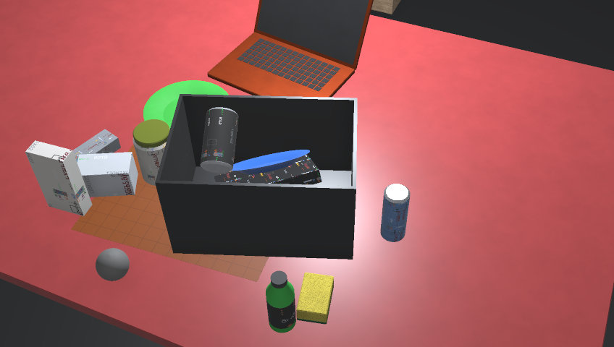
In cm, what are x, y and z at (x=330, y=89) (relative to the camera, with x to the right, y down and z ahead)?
(6.1, -21.9, 184.4)

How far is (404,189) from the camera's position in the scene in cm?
143.5

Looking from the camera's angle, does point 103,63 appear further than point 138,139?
Yes

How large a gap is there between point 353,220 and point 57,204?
675 mm

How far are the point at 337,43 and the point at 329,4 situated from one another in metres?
0.102

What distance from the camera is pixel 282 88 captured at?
6.069 feet

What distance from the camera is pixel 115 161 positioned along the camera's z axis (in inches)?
62.63

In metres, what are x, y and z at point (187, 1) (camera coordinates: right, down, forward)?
(-0.365, -0.523, 2.160)

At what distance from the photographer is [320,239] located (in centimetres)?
143.9

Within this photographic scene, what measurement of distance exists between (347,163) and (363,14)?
17.50 inches

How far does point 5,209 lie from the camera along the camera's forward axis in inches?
62.86

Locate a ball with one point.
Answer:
(112, 264)

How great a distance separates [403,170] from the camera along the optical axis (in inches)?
65.20

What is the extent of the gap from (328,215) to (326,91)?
54.3 cm

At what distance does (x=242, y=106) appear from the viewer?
1.527 metres

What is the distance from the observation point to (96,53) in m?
1.988

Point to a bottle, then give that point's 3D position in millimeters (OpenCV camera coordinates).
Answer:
[281, 303], at (-47, 237, 1291)

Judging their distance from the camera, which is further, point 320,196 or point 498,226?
point 498,226

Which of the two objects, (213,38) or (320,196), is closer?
(320,196)
